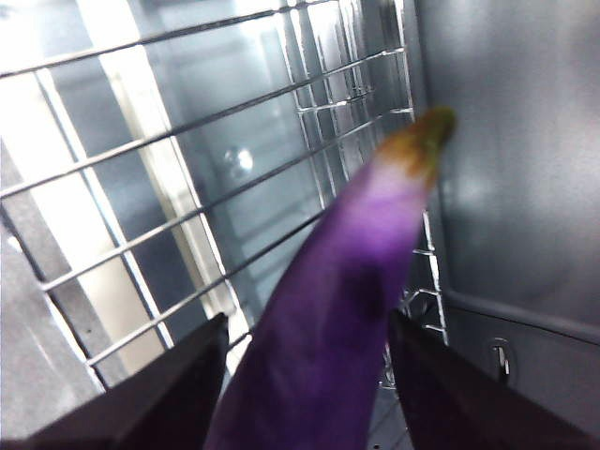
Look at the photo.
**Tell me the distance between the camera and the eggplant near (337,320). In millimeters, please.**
Estimated at 115 millimetres.

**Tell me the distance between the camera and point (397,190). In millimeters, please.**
Estimated at 129 millimetres.

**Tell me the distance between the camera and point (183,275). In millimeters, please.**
Estimated at 205 millimetres.

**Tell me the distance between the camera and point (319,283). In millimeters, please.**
Estimated at 119 millimetres.

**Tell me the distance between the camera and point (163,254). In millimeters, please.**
Estimated at 196 millimetres.

